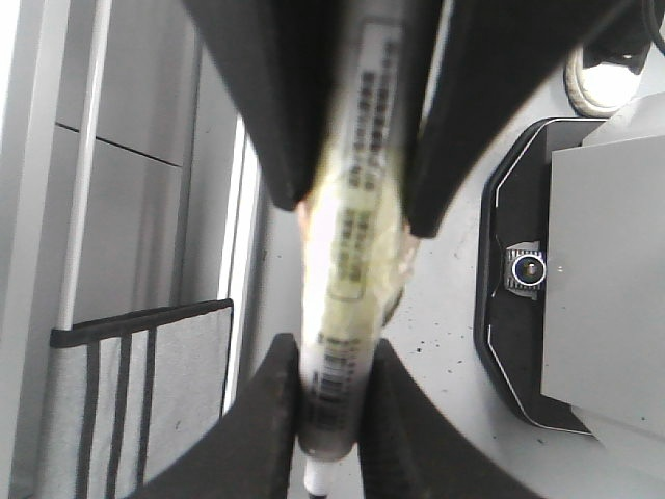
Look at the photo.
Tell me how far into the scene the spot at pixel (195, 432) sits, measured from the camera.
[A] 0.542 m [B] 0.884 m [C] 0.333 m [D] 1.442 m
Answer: [A] 0.542 m
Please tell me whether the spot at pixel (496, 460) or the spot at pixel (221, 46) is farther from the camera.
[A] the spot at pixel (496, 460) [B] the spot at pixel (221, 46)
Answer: [A] the spot at pixel (496, 460)
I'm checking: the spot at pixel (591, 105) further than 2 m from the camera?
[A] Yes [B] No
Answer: [B] No
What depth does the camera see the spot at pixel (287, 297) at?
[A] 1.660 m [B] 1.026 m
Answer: [B] 1.026 m
